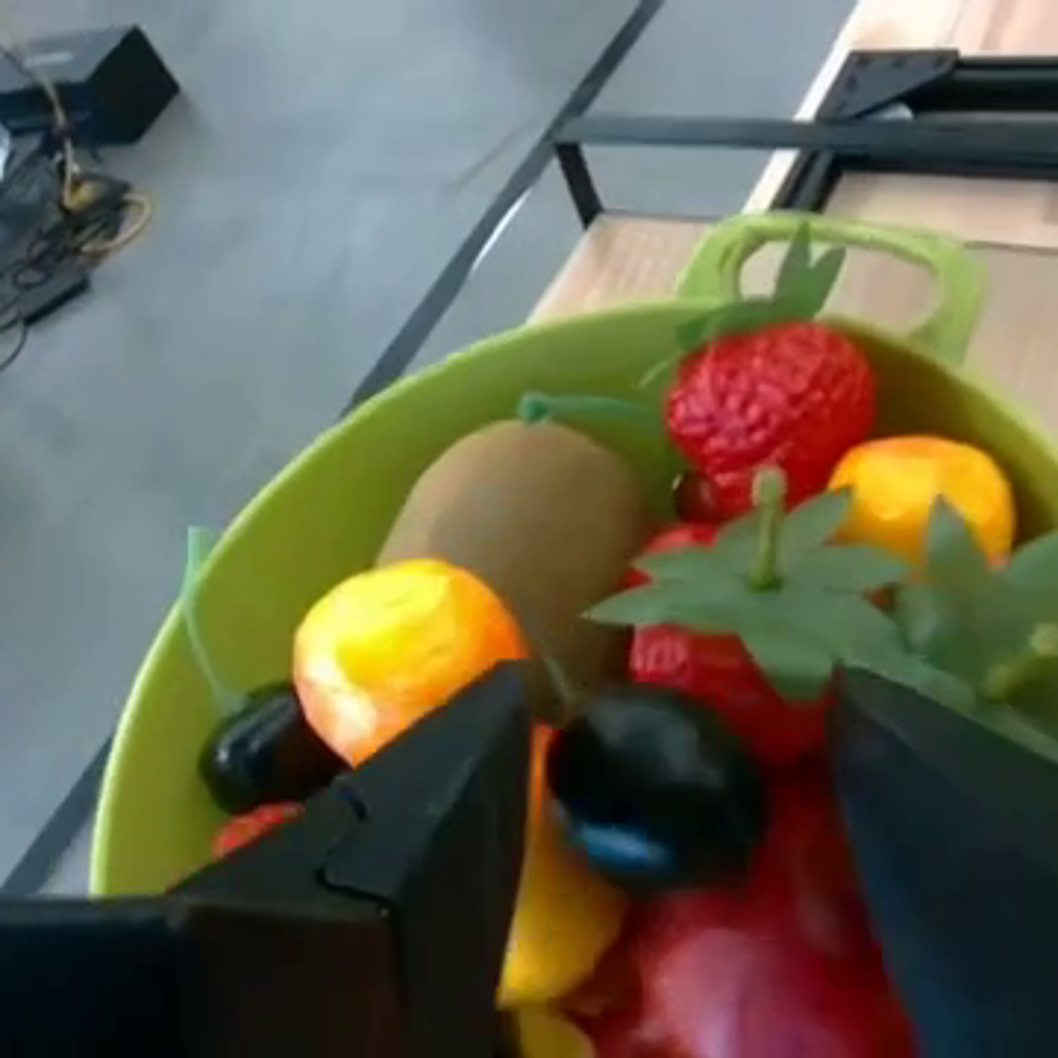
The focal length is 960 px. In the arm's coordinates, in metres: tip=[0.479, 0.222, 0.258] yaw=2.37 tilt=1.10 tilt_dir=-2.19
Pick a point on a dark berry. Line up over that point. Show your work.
Dark berry: at (653, 789)
Spot straight below the gripper: (684, 704)
Offset right in the image ≈ -0.002 m
Offset up in the image ≈ -0.013 m
Image right, in the arm's axes = (cos(yaw), sin(yaw)) = (cos(2.37), sin(2.37)) = (-0.717, 0.697)
Image up, in the arm's axes = (-sin(yaw), cos(yaw)) = (-0.697, -0.717)
Move = offset right × image right + offset up × image up = -0.002 × (-0.717, 0.697) + (-0.013) × (-0.697, -0.717) = (0.010, 0.008) m
Target = tip + move = (0.479, 0.222) + (0.010, 0.008) = (0.489, 0.230) m
Distance to move = √(0.010² + 0.008²) = 0.013 m
Lined up before moving (within 0.02 m)? 0.013 < 0.02, so yes
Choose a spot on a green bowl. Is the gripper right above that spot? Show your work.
Green bowl: at (251, 618)
Spot straight below the gripper: (684, 704)
Offset right in the image ≈ -0.078 m
Offset up in the image ≈ 0.041 m
Image right, in the arm's axes = (cos(yaw), sin(yaw)) = (cos(2.37), sin(2.37)) = (-0.717, 0.697)
Image up, in the arm's axes = (-sin(yaw), cos(yaw)) = (-0.697, -0.717)
Move = offset right × image right + offset up × image up = -0.078 × (-0.717, 0.697) + 0.041 × (-0.697, -0.717) = (0.027, -0.084) m
Target = tip + move = (0.479, 0.222) + (0.027, -0.084) = (0.506, 0.138) m
Distance to move = √(0.027² + (-0.084)²) = 0.088 m
Lined up (within 0.02 m)? 0.088 ≥ 0.02, so no
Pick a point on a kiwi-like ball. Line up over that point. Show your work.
Kiwi-like ball: at (515, 530)
Spot straight below the gripper: (684, 704)
Offset right in the image ≈ -0.026 m
Offset up in the image ≈ 0.043 m
Image right, in the arm's axes = (cos(yaw), sin(yaw)) = (cos(2.37), sin(2.37)) = (-0.717, 0.697)
Image up, in the arm's axes = (-sin(yaw), cos(yaw)) = (-0.697, -0.717)
Move = offset right × image right + offset up × image up = -0.026 × (-0.717, 0.697) + 0.043 × (-0.697, -0.717) = (-0.011, -0.049) m
Target = tip + move = (0.479, 0.222) + (-0.011, -0.049) = (0.468, 0.173) m
Distance to move = √((-0.011)² + (-0.049)²) = 0.050 m
Lined up before moving (within 0.02 m)? 0.050 ≥ 0.02, so no
